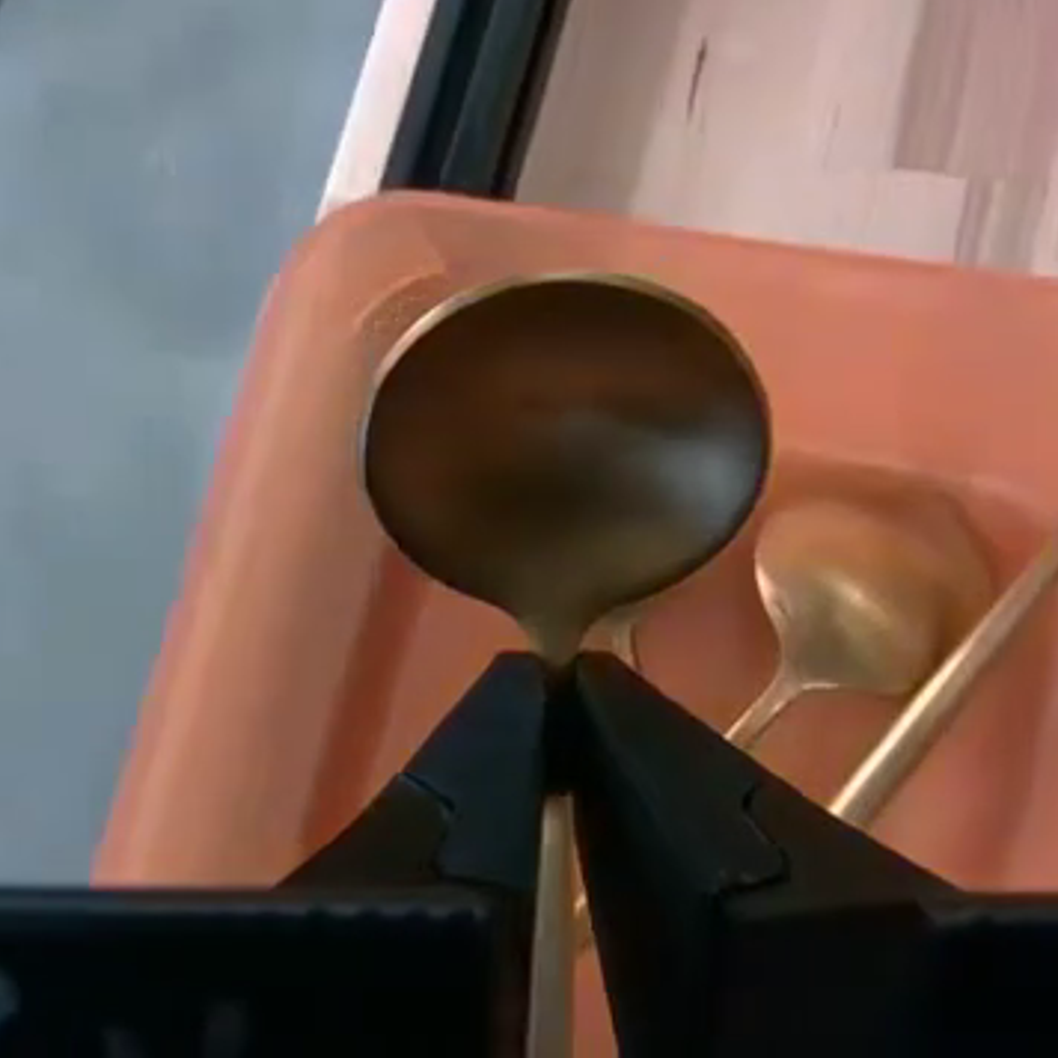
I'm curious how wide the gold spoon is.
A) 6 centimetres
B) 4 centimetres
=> B
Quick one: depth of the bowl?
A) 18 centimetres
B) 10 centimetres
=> A
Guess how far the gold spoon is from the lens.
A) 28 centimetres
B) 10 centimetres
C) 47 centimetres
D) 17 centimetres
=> B
